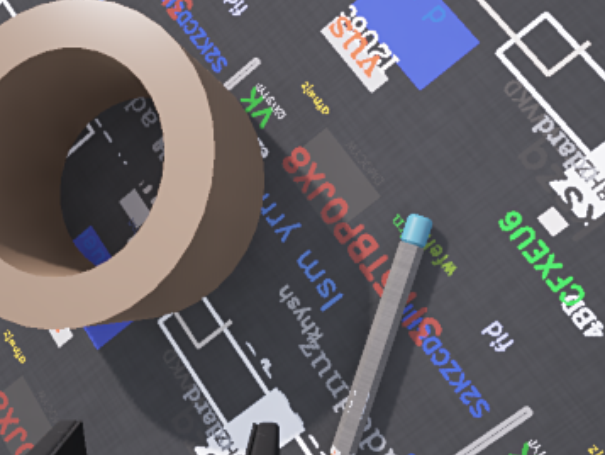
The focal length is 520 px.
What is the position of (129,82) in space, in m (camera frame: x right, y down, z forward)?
(-0.067, -0.056, 0.206)

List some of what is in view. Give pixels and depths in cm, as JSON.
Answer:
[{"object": "pencil", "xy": [378, 347], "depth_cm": 18.1}]

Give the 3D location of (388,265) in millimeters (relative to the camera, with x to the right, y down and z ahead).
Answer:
(32, 14, 191)

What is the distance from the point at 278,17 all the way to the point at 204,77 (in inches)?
2.31

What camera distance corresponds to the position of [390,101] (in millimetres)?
197

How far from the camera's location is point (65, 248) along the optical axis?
216 millimetres

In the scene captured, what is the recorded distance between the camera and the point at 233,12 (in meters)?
0.217

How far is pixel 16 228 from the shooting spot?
0.198 metres

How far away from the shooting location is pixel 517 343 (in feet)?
0.583

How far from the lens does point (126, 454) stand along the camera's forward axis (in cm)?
21.0

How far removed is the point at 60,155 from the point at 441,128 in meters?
0.158

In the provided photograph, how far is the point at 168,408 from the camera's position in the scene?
20.7 cm

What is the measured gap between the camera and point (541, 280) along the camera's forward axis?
0.178 metres
